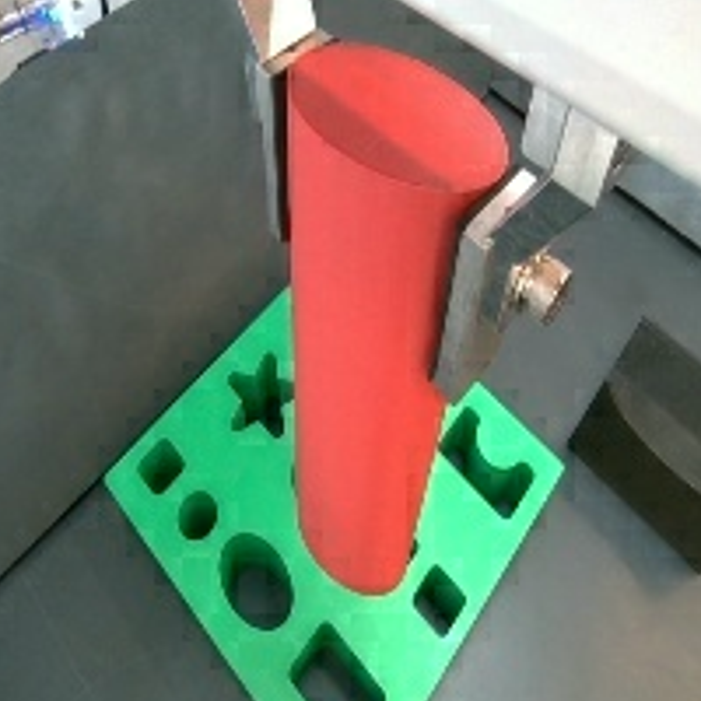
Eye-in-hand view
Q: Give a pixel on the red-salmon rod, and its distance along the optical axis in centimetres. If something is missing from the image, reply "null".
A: <373, 310>, 13.8 cm
